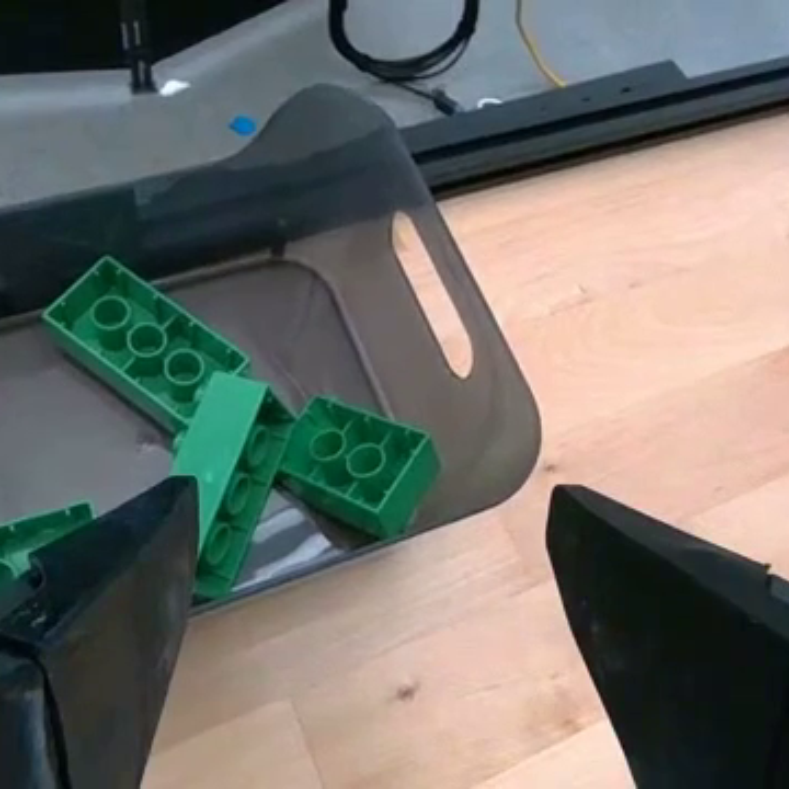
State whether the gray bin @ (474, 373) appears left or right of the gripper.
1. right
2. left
1
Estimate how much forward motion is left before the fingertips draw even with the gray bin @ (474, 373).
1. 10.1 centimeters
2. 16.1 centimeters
1
